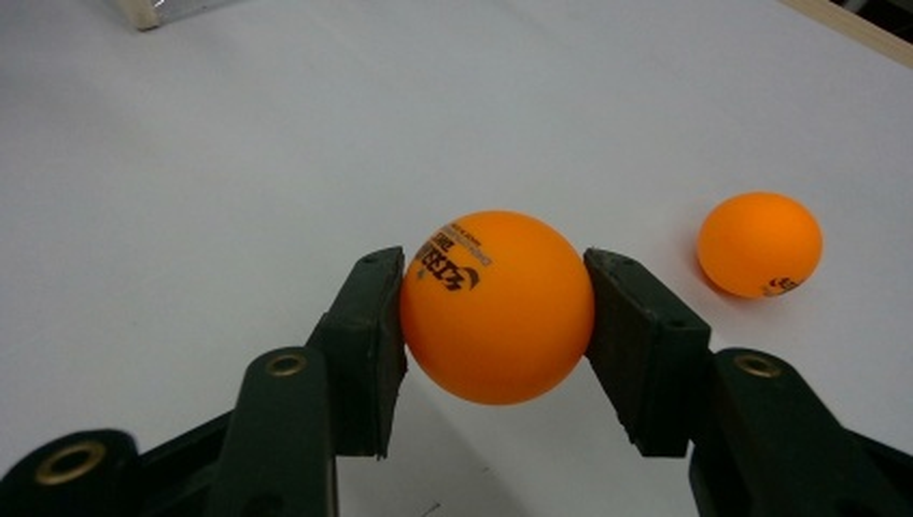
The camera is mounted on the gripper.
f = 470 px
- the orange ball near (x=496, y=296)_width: 3.2 centimetres
